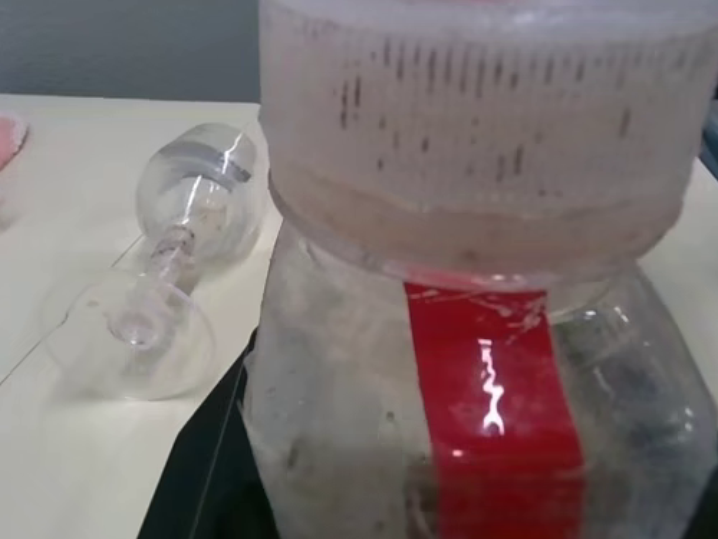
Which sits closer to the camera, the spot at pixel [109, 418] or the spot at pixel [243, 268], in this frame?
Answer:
spot at pixel [109, 418]
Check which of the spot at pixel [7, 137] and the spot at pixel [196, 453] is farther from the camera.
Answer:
spot at pixel [7, 137]
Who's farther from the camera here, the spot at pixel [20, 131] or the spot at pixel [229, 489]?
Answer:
spot at pixel [20, 131]
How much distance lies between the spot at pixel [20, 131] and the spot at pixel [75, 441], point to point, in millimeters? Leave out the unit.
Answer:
384
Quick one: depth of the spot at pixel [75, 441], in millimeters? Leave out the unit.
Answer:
238
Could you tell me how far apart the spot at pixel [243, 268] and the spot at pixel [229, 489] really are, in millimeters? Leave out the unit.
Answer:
284
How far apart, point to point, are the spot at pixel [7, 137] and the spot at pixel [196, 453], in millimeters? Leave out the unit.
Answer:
537
